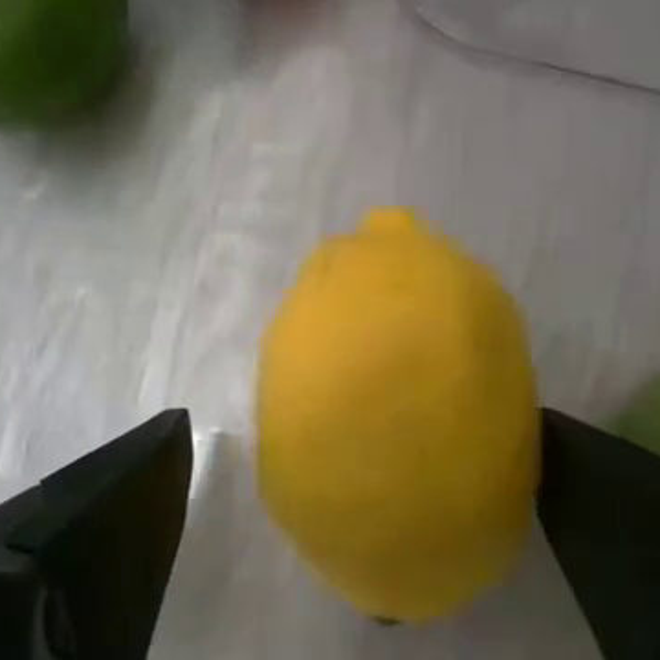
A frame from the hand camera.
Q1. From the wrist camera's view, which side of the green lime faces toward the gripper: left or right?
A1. right

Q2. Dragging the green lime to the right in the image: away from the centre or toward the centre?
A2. toward the centre

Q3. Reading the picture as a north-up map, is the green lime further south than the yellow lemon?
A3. no

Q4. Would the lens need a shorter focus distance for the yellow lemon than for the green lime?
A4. yes

